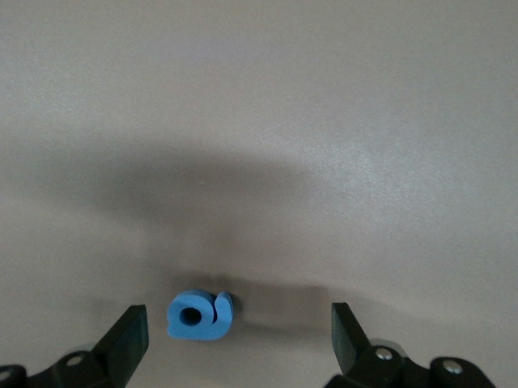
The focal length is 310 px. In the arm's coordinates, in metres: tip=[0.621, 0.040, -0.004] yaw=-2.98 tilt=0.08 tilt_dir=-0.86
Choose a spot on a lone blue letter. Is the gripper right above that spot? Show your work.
Lone blue letter: at (199, 313)
Going straight down, the gripper lands at: (240, 307)
Offset right in the image ≈ -0.022 m
Offset up in the image ≈ -0.003 m
Image right, in the arm's axes = (cos(yaw), sin(yaw)) = (cos(-2.98), sin(-2.98)) = (-0.987, -0.161)
Image up, in the arm's axes = (-sin(yaw), cos(yaw)) = (0.161, -0.987)
Move = offset right × image right + offset up × image up = -0.022 × (-0.987, -0.161) + (-0.003) × (0.161, -0.987) = (0.021, 0.007) m
Goal = tip + move = (0.621, 0.040) + (0.021, 0.007) = (0.642, 0.047) m
Length of the move = √(0.021² + 0.007²) = 0.022 m
Lined up (within 0.02 m)? 0.022 ≥ 0.02, so no
